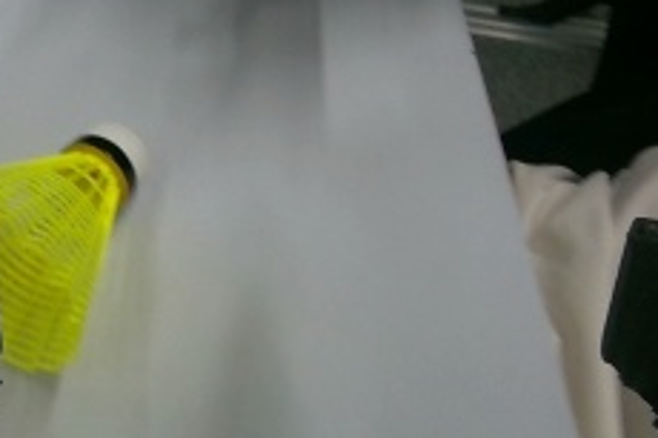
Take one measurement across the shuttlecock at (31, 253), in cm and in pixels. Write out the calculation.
True size ≈ 6.3 cm
Edge pixels: (5, 163), (65, 367)
Size in pixels = √((65 − 5)² + (367 − 163)²) = 213 px
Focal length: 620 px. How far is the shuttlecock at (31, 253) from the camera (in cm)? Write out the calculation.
Distance from the camera = focal length × true size ÷ size in pixels = 620 × 6.3 ÷ 213 = 18.3 cm
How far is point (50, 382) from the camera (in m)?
0.188
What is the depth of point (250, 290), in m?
0.214
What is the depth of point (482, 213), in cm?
24.5
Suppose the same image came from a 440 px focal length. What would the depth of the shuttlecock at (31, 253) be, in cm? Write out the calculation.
Distance from the camera = focal length × true size ÷ size in pixels = 440 × 6.3 ÷ 213 = 13.0 cm
